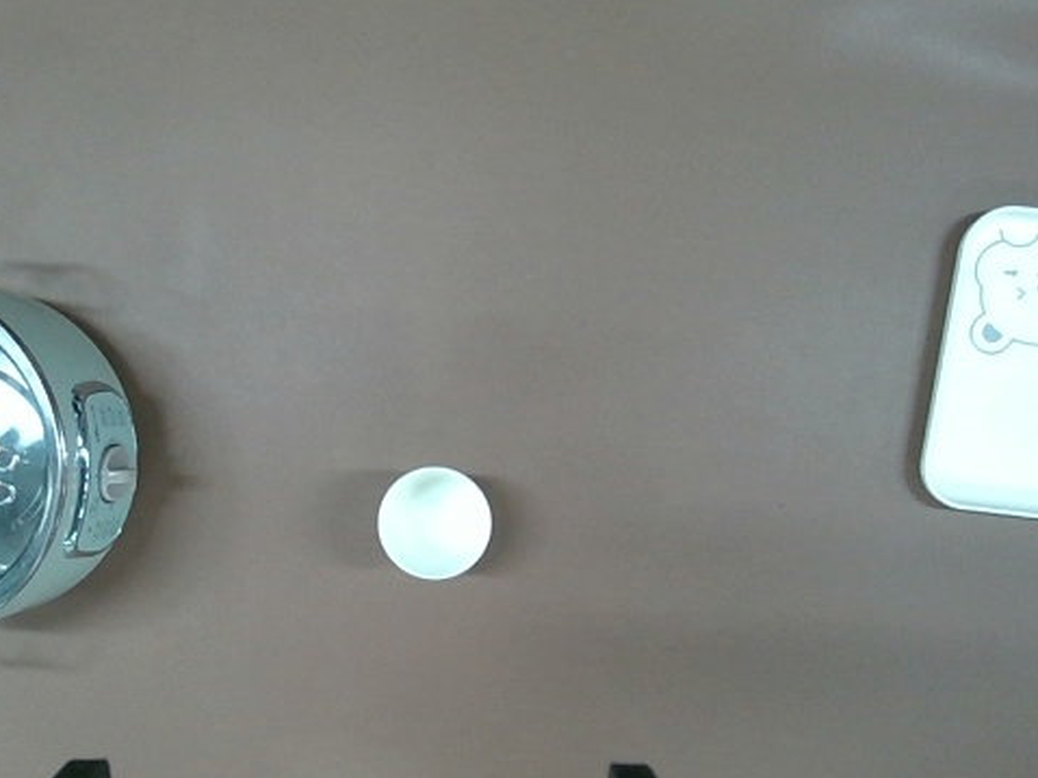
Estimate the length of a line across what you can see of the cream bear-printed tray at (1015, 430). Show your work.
Real size ≈ 22.4 cm
Edge pixels: (1007, 206), (1007, 514)
Size in pixels = 514 − 206 = 308 px
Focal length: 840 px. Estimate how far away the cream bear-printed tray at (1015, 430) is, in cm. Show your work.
Depth = focal length × real size / size in pixels = 840 × 22.4 / 308 = 61.1 cm
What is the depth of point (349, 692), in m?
0.67
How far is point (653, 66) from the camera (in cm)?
61.4
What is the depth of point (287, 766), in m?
0.68
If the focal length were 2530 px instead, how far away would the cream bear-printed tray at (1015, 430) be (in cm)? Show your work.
Depth = focal length × real size / size in pixels = 2530 × 22.4 / 308 = 184.0 cm
